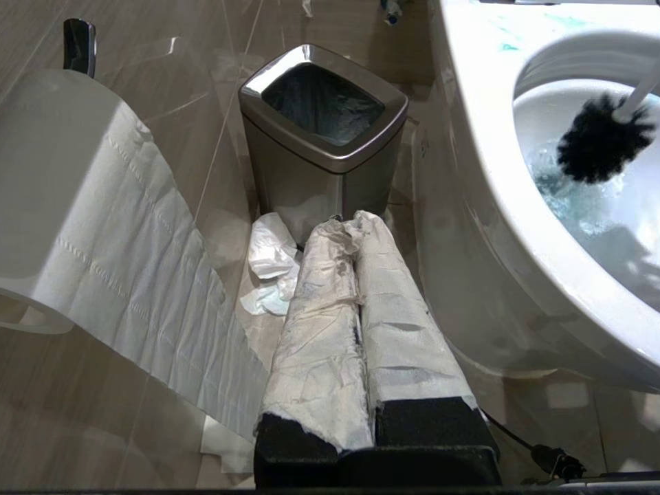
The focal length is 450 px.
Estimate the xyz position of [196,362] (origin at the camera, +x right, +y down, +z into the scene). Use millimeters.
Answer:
(-91, 78, 299)

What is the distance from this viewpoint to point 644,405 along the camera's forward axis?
0.73 m

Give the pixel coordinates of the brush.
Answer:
(604,137)

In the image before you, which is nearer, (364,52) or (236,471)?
(236,471)

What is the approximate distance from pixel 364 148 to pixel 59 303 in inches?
19.82

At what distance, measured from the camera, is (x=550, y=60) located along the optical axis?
21.98 inches

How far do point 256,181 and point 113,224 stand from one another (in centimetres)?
59.5

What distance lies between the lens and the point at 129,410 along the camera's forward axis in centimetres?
41.9

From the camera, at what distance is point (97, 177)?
18.1 centimetres

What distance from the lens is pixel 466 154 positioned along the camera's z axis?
464 mm

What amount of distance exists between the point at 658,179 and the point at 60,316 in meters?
0.68

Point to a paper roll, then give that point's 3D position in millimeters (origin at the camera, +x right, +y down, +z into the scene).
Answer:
(22,199), at (-114, -18, 159)

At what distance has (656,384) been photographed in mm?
358

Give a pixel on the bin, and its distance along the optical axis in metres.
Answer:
(322, 148), 0.605 metres

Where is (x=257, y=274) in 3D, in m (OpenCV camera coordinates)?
(-0.129, 0.048, 0.794)

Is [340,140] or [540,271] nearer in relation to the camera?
[540,271]

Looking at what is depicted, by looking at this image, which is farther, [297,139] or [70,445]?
[297,139]

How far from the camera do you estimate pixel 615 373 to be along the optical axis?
39.2 cm

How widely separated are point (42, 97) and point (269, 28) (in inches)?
32.30

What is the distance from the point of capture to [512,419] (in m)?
0.71
